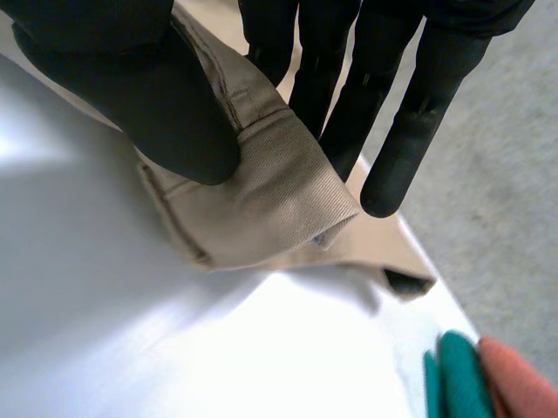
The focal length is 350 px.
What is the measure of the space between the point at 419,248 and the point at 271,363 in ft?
1.685

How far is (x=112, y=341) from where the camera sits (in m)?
0.130

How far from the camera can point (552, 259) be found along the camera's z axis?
0.557 meters

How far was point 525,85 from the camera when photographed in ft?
1.728

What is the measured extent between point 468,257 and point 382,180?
0.581m

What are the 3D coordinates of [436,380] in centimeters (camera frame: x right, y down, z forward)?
(15.4, 16.8, 32.8)

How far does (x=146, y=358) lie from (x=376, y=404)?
18.1cm

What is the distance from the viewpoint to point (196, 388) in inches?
5.73

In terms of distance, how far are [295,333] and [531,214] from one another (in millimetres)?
536

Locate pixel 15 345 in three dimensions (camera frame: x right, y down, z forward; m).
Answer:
(-0.082, 0.044, 0.108)

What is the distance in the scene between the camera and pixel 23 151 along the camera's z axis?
0.463ft

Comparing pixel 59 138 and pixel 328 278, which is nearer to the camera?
pixel 59 138

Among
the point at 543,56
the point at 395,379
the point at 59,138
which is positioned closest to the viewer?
the point at 59,138

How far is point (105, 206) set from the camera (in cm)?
15.8

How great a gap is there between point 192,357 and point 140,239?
0.059 meters

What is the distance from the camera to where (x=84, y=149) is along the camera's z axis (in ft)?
0.539

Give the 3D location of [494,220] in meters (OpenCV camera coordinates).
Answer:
(0.374, 0.025, 0.582)

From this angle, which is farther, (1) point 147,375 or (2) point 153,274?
(2) point 153,274

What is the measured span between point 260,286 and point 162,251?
0.069m

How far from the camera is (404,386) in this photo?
11.37 inches

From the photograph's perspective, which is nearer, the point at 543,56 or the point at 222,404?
the point at 222,404

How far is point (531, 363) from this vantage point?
1.976ft

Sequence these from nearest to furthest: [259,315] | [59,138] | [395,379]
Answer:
[59,138], [259,315], [395,379]
